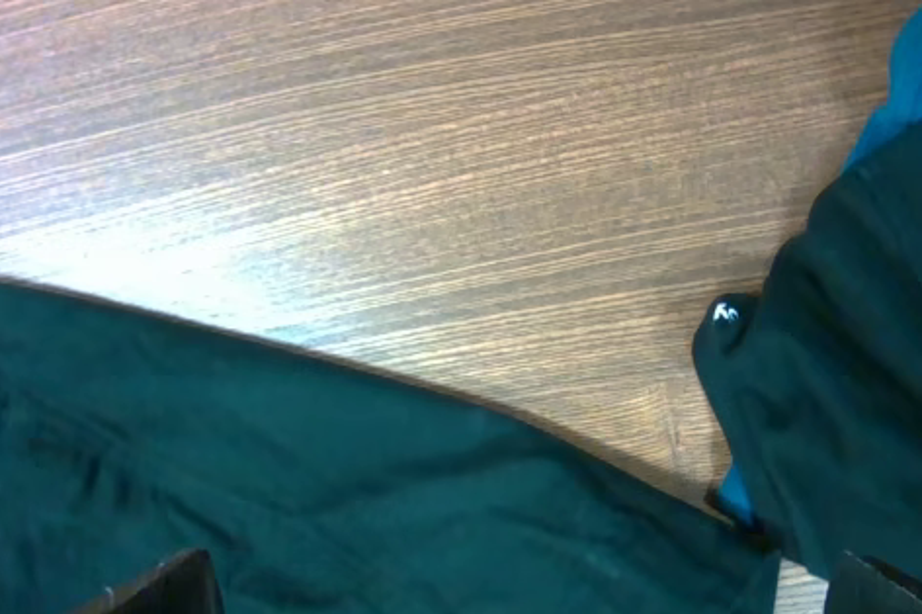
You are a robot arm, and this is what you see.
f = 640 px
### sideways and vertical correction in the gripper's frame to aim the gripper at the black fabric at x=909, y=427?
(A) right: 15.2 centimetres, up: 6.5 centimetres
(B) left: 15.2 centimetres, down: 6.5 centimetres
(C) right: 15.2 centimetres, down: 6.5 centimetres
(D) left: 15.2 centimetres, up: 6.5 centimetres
C

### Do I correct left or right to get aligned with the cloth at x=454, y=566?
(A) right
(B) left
B

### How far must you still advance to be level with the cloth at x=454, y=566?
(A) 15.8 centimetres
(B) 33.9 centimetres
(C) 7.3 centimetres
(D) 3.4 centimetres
A

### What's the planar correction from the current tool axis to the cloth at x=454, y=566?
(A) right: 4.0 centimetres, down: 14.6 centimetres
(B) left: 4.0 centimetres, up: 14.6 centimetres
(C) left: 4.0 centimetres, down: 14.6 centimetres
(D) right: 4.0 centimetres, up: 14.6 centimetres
C

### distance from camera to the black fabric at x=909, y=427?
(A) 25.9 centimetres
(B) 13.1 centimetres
A

